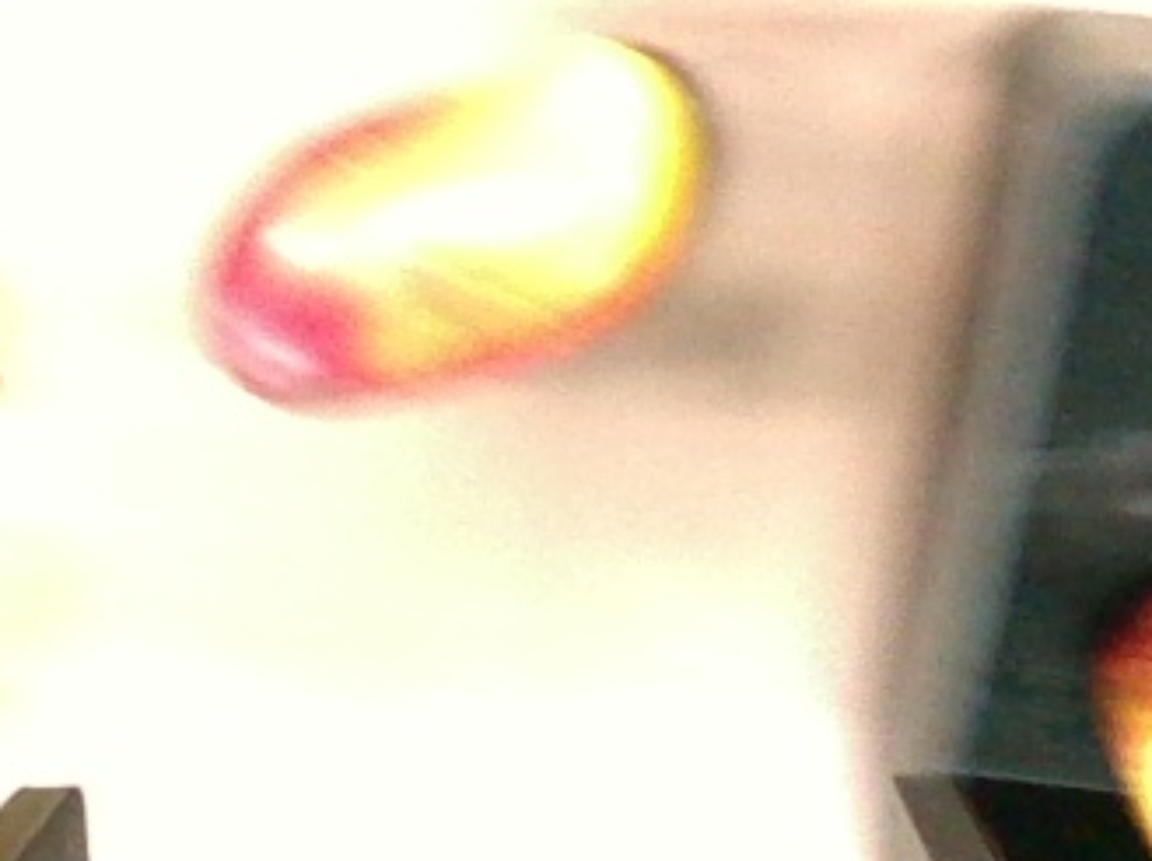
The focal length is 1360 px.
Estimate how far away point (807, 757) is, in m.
0.40
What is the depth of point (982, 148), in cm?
32.1
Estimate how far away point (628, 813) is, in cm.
41.7
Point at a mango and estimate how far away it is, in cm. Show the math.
Position in the image: (456, 218)
Opposite edges: (410, 109), (512, 362)
Size in the image = sqrt((512 - 410)^2 + (362 - 109)^2) = 273 px
Actual size ≈ 6.0 cm
Depth = focal length * actual size / size in the image = 1360 * 6.0 / 273 = 29.9 cm
